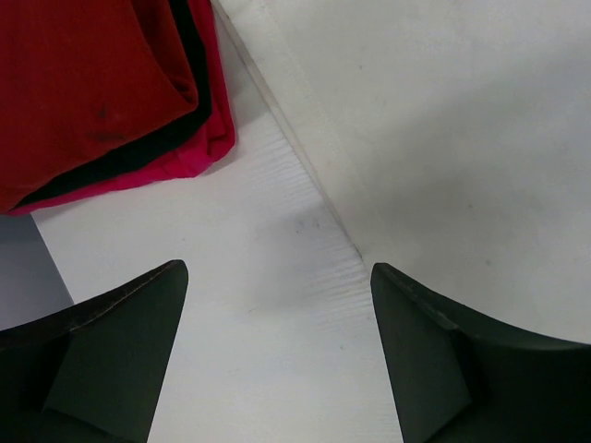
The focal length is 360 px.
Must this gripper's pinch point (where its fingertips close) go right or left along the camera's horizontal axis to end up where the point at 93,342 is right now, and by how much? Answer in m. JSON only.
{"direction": "left", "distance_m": 0.040}

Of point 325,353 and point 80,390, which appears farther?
point 325,353

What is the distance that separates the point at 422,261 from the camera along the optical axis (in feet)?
0.63

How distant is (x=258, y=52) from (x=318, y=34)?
0.114 ft

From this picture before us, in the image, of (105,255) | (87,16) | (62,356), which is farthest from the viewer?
(105,255)

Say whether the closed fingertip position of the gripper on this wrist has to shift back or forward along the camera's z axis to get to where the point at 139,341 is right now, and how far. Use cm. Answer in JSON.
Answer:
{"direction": "back", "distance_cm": 4.3}

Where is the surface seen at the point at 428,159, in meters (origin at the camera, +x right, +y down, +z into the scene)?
(0.068, -0.034, 0.178)

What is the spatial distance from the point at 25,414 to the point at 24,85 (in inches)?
5.71

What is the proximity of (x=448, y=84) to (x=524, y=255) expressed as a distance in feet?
0.29

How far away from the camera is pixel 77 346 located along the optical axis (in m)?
0.07

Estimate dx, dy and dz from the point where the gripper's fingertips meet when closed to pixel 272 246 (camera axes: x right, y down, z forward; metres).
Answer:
(-0.006, -0.005, 0.076)

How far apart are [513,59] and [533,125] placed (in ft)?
0.10

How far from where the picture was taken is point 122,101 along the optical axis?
14.6cm

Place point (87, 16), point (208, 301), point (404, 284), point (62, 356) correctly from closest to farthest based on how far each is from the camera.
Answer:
point (62, 356), point (404, 284), point (87, 16), point (208, 301)

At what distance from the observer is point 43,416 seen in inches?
2.63

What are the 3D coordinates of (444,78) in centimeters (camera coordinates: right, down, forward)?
(7.1, -6.9, 16.7)

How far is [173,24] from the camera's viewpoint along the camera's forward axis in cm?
15.4

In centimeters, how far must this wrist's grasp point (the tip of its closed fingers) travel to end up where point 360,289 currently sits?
7.8

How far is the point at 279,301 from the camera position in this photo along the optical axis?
0.23 metres

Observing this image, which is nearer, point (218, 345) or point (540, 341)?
point (540, 341)

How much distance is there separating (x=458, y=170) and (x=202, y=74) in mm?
134

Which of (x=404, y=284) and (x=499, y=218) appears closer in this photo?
(x=404, y=284)

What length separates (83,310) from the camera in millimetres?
92

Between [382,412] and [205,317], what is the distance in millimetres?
135

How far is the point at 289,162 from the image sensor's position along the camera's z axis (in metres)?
0.21

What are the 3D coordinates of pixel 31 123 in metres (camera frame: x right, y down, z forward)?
(-0.115, -0.046, 0.158)

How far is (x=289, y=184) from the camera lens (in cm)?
21.0
